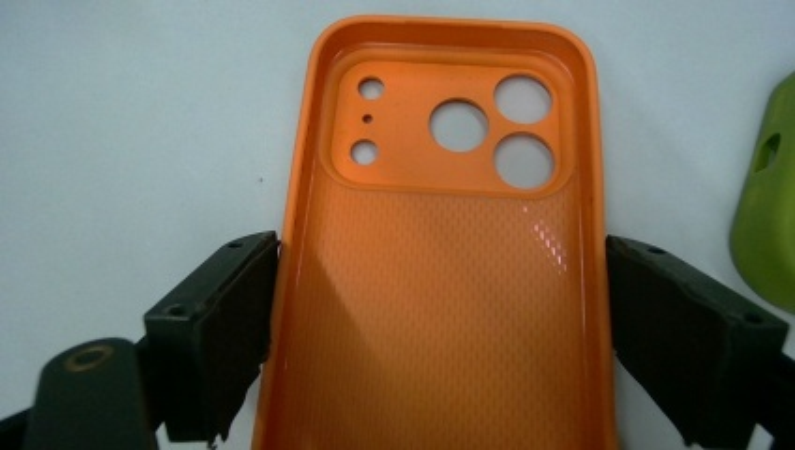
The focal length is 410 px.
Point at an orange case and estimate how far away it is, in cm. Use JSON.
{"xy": [439, 351], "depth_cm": 8.7}
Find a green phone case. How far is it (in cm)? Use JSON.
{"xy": [764, 229], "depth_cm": 9.8}
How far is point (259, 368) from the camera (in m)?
0.082
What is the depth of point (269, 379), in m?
0.083
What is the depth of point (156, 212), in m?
0.113
